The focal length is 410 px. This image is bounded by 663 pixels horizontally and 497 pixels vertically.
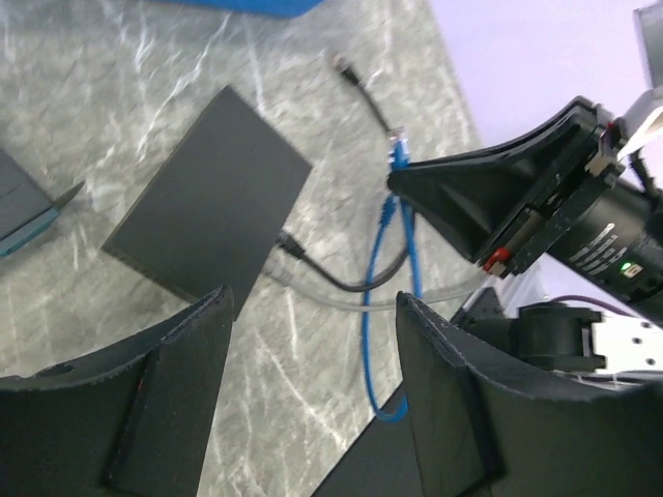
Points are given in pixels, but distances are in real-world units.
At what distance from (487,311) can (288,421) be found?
0.347m

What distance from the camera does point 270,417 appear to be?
32.6cm

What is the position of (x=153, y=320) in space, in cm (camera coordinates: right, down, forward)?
(-12.1, 4.8, 27.8)

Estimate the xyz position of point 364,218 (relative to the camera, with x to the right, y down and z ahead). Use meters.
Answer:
(0.037, -0.035, 0.442)

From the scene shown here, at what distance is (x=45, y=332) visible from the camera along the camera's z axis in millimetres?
235

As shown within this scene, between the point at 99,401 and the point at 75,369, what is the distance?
0.050 ft

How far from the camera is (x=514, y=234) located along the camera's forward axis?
0.733 feet

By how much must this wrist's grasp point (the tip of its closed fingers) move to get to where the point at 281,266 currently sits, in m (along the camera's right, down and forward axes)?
(-0.037, -0.004, 0.208)

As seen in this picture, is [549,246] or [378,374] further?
[378,374]

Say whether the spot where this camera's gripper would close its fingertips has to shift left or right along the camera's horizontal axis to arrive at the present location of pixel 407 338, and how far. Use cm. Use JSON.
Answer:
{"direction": "right", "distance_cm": 3.0}

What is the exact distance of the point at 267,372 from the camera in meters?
0.332

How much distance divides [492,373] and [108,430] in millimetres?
69

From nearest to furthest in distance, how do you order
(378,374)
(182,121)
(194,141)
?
(194,141) < (182,121) < (378,374)

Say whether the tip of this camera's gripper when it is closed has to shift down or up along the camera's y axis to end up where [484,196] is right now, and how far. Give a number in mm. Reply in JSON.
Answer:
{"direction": "up", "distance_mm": 49}

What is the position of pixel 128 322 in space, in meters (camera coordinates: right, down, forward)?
(-0.133, 0.047, 0.267)

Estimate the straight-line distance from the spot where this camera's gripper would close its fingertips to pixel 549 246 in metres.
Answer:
0.138

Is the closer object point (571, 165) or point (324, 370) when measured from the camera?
point (571, 165)

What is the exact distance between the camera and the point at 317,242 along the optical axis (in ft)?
1.281

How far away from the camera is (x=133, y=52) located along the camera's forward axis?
0.298 metres

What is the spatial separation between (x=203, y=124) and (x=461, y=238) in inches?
7.90

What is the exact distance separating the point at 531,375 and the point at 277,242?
0.289 m

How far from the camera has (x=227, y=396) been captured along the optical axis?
30.5 centimetres

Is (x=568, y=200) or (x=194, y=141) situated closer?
(x=568, y=200)

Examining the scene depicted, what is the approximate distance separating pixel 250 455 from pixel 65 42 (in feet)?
1.051

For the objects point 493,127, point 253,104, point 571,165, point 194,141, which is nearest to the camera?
point 571,165

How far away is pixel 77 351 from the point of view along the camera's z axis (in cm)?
24.5

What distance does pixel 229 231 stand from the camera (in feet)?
0.982
